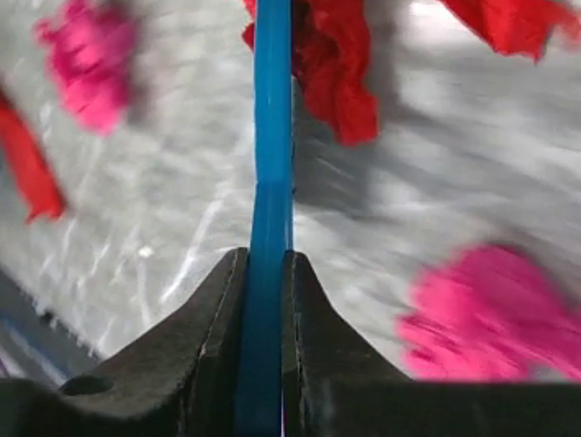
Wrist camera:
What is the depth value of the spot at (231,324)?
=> approximately 9.8cm
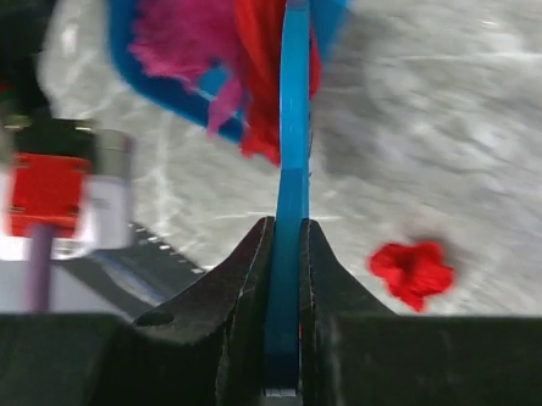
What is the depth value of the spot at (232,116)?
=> approximately 26.9cm
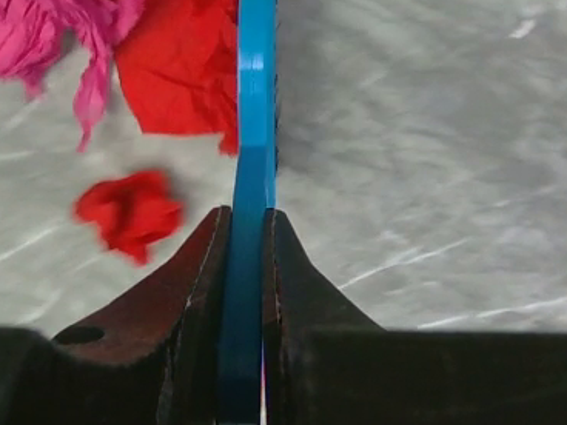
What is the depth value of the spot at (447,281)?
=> approximately 29.7cm
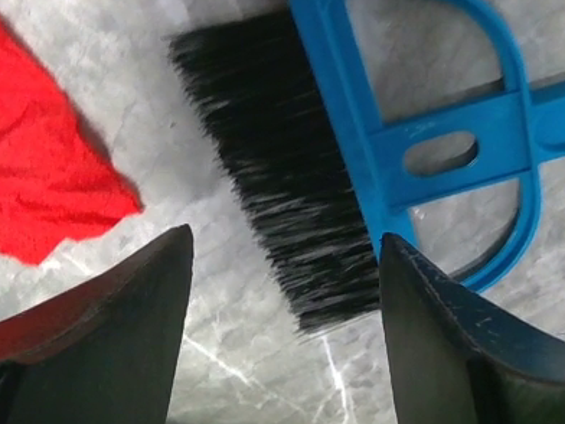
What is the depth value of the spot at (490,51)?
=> approximately 13.5cm
